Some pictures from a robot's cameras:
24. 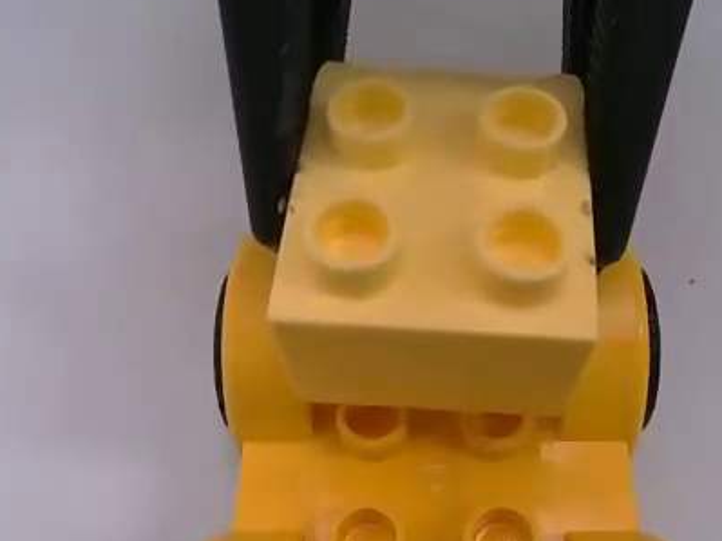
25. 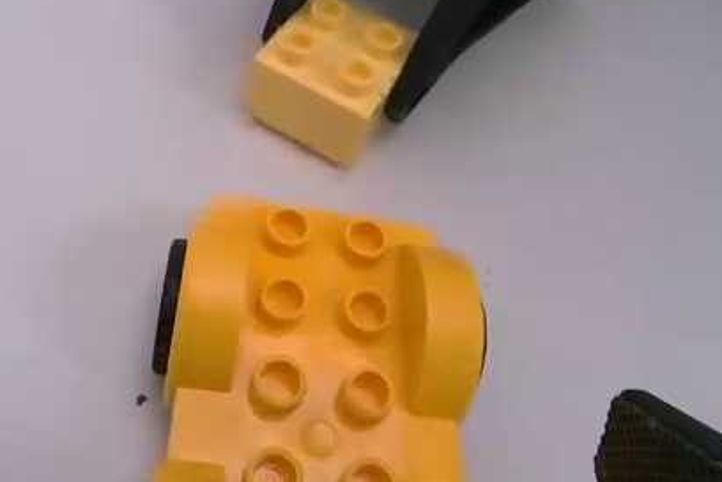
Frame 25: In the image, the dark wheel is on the left.
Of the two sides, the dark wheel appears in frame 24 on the right.
